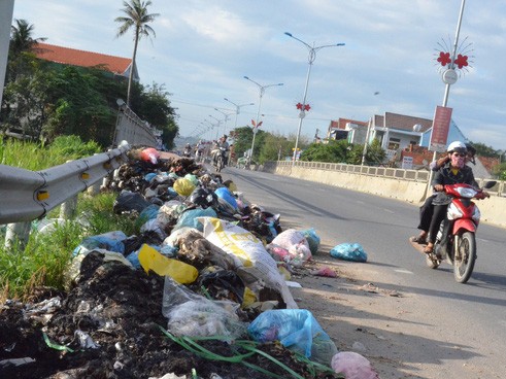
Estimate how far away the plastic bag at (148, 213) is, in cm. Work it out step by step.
Endpoints: (139, 212), (158, 212)
True size ≈ 23.3 cm
Size in the image = 158 - 139 = 19 px
Focal length ≈ 740 px
Distance = focal length * true size / size in the image = 740 * 23.3 / 19 = 907.5 cm
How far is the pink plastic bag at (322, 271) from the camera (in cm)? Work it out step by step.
Endpoints: (311, 271), (337, 274)
True size ≈ 31.4 cm
Size in the image = sqrt((337 - 311)^2 + (274 - 271)^2) = 26 px
Distance = focal length * true size / size in the image = 740 * 31.4 / 26 = 893.7 cm
